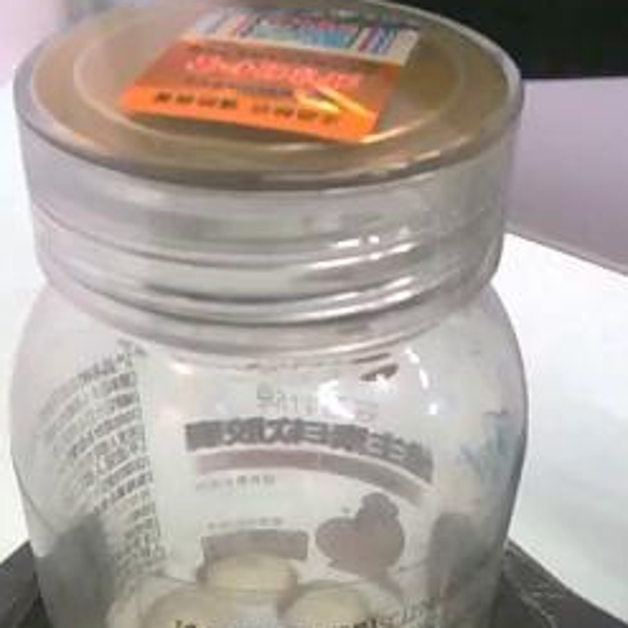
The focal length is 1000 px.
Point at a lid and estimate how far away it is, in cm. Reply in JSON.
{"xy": [245, 90], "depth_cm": 8.6}
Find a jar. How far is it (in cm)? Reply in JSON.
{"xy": [268, 387], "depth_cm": 8.6}
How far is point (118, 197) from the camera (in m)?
0.077
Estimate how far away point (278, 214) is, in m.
0.076
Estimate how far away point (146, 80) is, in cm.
8.6
